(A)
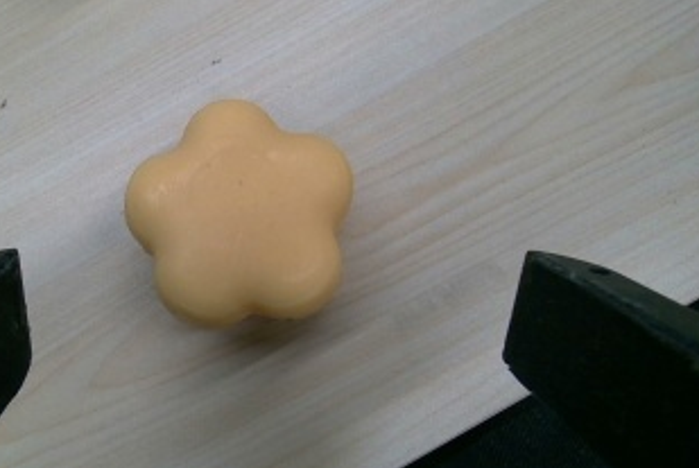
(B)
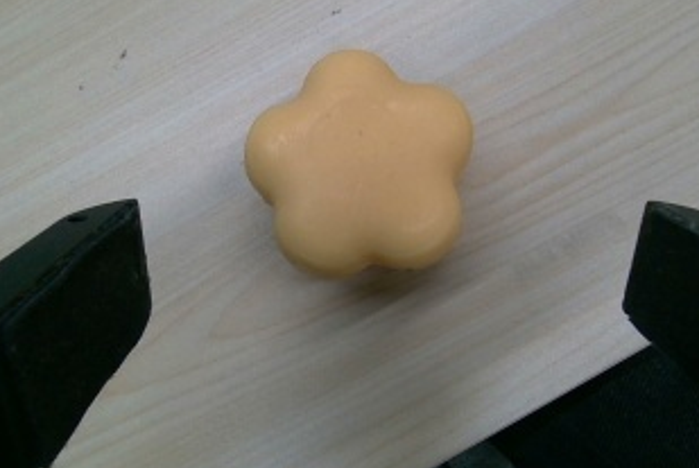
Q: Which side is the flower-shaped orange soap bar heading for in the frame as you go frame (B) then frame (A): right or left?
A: left
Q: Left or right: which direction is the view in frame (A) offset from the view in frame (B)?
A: right
